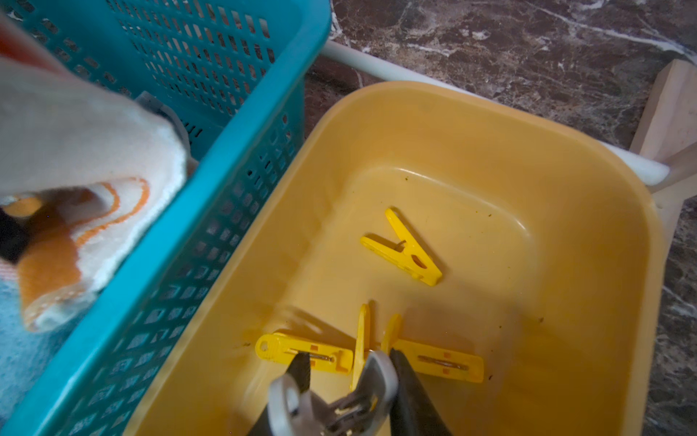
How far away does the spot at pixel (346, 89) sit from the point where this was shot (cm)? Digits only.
23.2

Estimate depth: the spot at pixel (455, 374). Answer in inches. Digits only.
5.2

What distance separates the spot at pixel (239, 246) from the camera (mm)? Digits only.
115

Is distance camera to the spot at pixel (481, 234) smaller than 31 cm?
Yes

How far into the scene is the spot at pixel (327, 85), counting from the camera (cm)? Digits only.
23.5

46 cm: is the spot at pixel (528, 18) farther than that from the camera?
No

